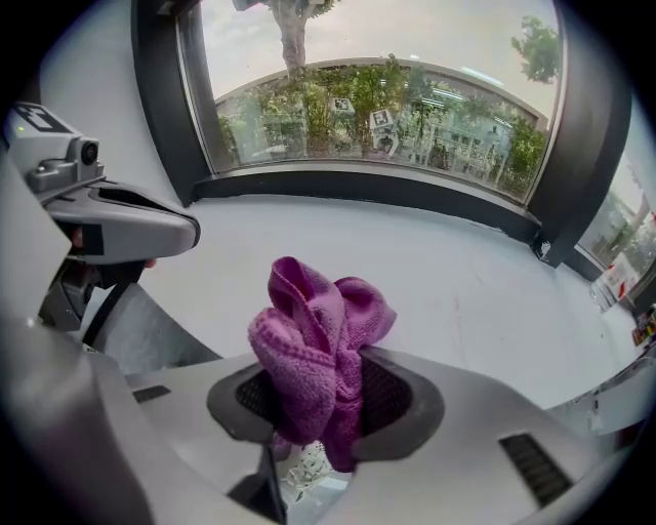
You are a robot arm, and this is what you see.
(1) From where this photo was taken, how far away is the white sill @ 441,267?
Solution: 165 millimeters
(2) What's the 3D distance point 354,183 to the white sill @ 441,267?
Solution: 191 millimeters
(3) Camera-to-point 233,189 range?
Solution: 329 millimeters
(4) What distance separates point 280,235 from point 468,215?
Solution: 320 millimeters
